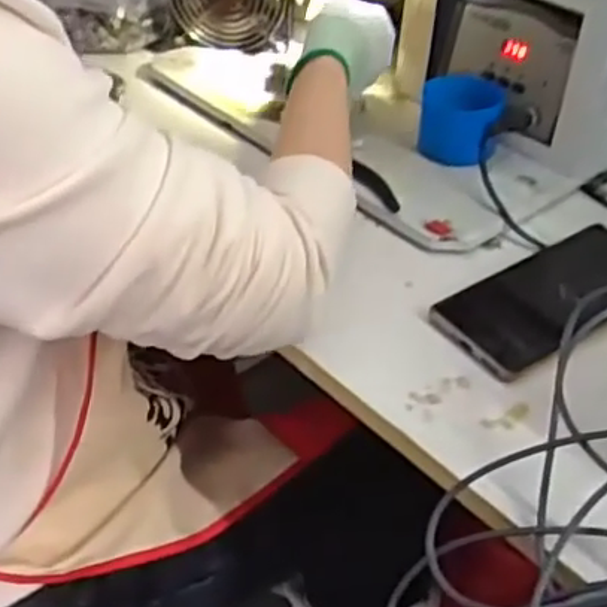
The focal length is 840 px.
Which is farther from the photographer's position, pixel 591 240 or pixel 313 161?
pixel 591 240

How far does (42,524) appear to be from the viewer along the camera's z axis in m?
0.554

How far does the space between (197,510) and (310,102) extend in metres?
0.313

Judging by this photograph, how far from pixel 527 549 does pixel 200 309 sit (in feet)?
0.684

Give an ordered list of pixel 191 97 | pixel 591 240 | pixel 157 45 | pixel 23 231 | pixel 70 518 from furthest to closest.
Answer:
pixel 157 45 → pixel 191 97 → pixel 591 240 → pixel 70 518 → pixel 23 231

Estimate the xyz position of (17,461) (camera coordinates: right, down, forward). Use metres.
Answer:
(-0.183, 0.101, 0.533)

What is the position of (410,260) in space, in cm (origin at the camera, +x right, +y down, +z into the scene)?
(7.6, -3.1, 59.6)

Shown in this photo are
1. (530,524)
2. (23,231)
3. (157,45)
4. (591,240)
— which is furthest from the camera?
(157,45)

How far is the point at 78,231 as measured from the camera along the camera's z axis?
0.383m

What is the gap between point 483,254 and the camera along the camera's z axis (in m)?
0.609

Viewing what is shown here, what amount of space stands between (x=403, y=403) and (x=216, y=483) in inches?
8.95

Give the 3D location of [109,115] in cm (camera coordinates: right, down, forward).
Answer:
(-9.3, -9.0, 39.8)

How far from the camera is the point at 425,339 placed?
21.08 inches

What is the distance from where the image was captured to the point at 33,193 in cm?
36.3

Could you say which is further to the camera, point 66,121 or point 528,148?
point 528,148

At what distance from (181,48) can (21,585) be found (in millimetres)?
519

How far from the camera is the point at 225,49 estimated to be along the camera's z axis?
82.3cm

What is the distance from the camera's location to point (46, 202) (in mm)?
368

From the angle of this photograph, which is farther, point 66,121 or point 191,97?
point 191,97

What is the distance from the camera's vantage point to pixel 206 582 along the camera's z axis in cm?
64.0

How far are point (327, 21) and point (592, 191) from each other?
0.259 metres

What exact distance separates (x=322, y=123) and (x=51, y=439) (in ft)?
0.902

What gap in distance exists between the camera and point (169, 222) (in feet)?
1.322
